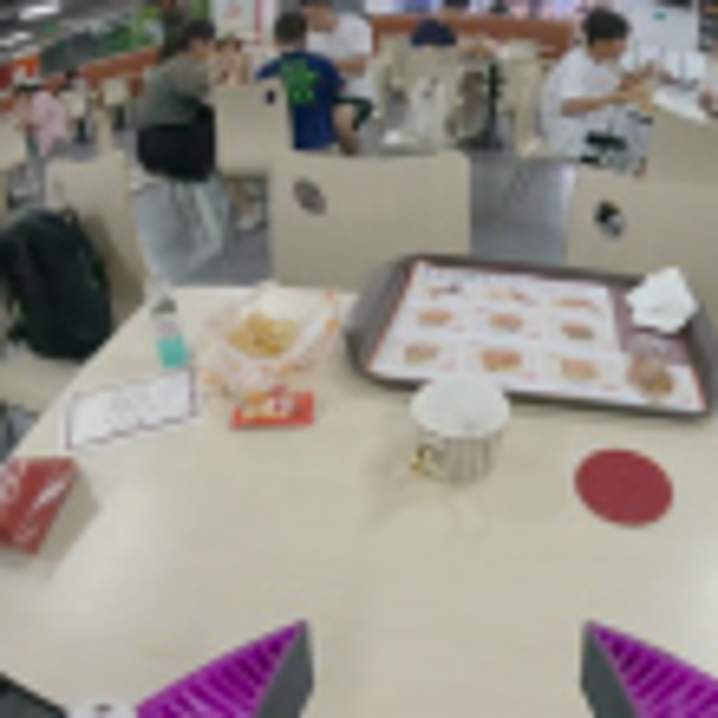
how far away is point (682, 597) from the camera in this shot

Approximately 35.3cm.

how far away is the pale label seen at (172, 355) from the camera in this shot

Approximately 64.2cm.

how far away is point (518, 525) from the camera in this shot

Approximately 43.1cm.

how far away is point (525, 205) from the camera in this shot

Approximately 341.8cm.

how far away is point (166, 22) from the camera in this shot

Approximately 603.0cm.

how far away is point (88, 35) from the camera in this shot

Approximately 600.6cm.

